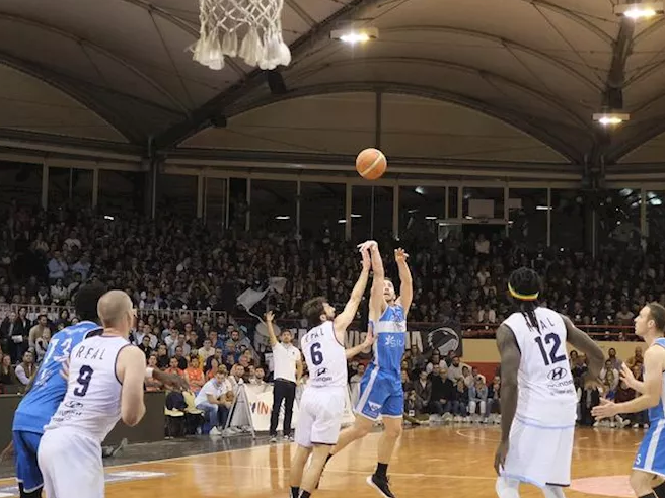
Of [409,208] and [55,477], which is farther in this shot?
[409,208]

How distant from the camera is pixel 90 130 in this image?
31509 mm

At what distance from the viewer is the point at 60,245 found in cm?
2927

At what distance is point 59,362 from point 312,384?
3783 mm

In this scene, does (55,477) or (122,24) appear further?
(122,24)

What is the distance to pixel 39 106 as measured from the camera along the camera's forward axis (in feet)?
99.8

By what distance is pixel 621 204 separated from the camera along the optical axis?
34248mm

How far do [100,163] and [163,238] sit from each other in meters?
2.92

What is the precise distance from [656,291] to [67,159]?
1644cm

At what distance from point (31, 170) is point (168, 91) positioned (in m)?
4.56

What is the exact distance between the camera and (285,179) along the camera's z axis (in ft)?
113

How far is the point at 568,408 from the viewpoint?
689 cm

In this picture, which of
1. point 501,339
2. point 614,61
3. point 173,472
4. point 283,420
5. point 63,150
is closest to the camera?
point 501,339

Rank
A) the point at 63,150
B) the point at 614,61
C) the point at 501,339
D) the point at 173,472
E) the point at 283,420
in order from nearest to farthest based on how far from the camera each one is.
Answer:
the point at 501,339
the point at 173,472
the point at 283,420
the point at 614,61
the point at 63,150

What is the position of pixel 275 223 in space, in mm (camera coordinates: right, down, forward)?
(-1686, -767, 34679)

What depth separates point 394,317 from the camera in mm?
10955

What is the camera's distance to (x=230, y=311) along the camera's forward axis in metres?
29.1

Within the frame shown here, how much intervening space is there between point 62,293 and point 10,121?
5406 millimetres

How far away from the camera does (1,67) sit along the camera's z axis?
29585mm

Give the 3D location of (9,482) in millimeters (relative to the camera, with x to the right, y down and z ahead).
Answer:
(-3513, 2552, 12966)

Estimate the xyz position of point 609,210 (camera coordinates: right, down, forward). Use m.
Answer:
(8.20, -1.15, 33.87)

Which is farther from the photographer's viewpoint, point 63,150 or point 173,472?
point 63,150

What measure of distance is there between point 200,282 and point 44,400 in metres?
23.3
